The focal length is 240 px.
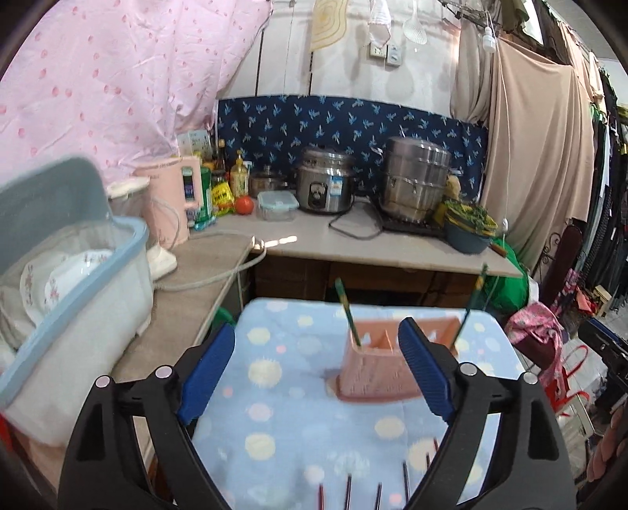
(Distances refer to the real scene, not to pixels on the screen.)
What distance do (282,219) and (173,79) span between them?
733 millimetres

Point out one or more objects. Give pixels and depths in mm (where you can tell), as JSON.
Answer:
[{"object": "pink slotted utensil holder", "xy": [373, 373], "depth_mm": 307}, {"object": "desk", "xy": [283, 396], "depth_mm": 350}, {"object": "pale blue bin", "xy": [79, 283]}]

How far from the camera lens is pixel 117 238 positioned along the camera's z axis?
0.333m

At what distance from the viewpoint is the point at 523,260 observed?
1095mm

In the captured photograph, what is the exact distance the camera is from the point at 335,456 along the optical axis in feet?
0.856

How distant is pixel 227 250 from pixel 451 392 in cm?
63.6

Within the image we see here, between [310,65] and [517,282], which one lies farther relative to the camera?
[310,65]

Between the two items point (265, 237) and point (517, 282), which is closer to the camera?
point (265, 237)

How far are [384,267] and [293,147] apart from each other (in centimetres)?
74.0

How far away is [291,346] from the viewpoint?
1.484 ft

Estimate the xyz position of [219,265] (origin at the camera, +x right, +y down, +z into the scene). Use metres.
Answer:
(-0.232, 0.027, 0.559)

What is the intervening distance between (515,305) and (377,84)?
4.340ft

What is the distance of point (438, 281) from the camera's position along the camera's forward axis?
91.1 centimetres

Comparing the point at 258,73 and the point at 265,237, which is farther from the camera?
the point at 258,73

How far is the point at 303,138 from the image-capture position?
1093mm

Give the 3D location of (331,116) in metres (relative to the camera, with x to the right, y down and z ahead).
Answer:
(0.081, -0.662, 1.022)

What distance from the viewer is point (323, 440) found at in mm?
284

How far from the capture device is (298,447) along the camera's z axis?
0.889 feet
